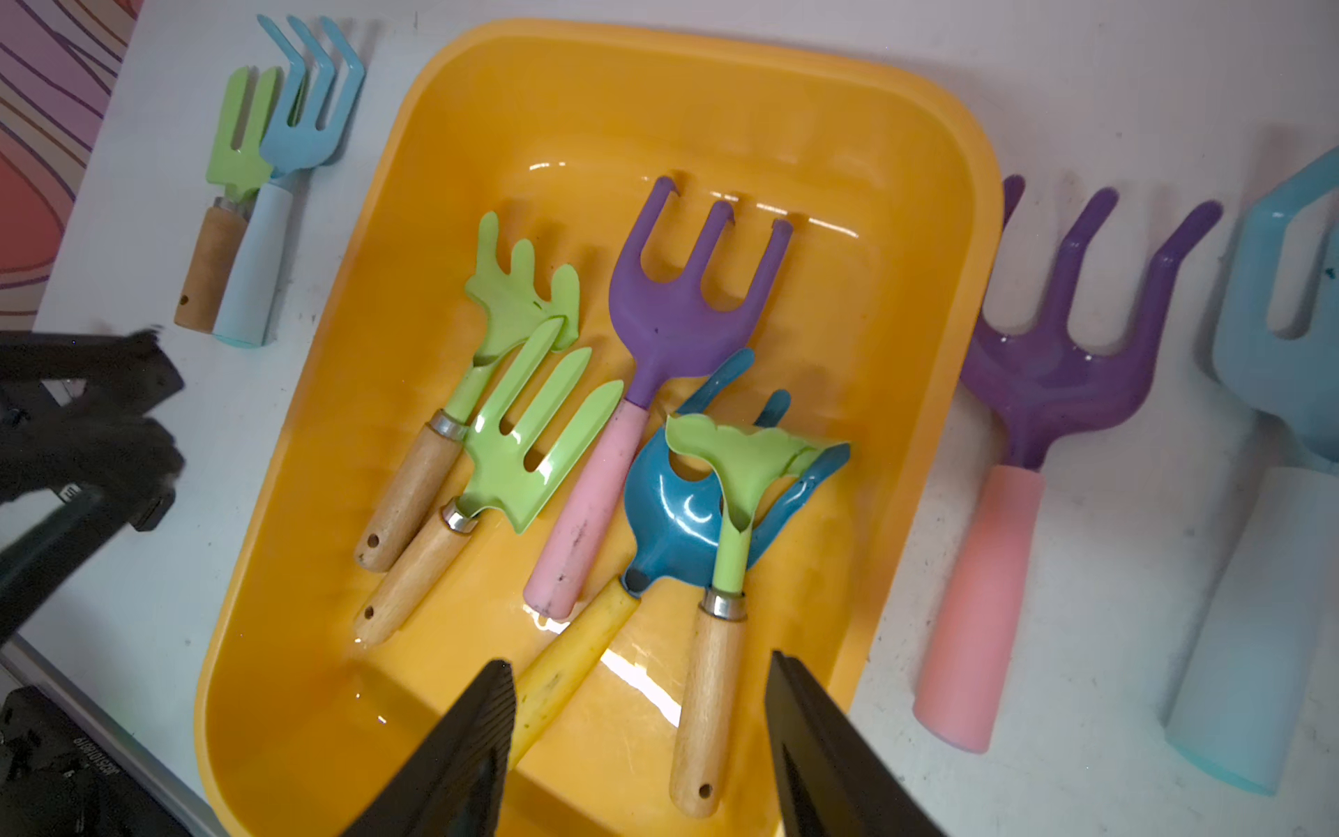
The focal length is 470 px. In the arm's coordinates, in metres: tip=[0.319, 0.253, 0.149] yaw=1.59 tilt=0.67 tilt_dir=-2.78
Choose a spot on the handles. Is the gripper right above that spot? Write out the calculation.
Handles: pixel (705, 696)
Spot straight below the gripper: (721, 585)
Gap right in the picture ~ -0.008 m
Gap up in the picture ~ -0.045 m
Picture right, in the arm's axes = (cos(yaw), sin(yaw)) = (cos(1.59), sin(1.59)) = (-0.019, 1.000)
Picture up, in the arm's axes = (-sin(yaw), cos(yaw)) = (-1.000, -0.019)
Move = gap right * picture right + gap up * picture up = -0.008 * (-0.019, 1.000) + (-0.045) * (-1.000, -0.019) = (0.045, -0.007) m
New position = tip + move = (0.319, 0.253) + (0.045, -0.007) = (0.364, 0.246) m
Distance to move = sqrt(0.045**2 + (-0.007)**2) = 0.046 m
Lined up (within 0.02 m)? 0.046 >= 0.02, so no
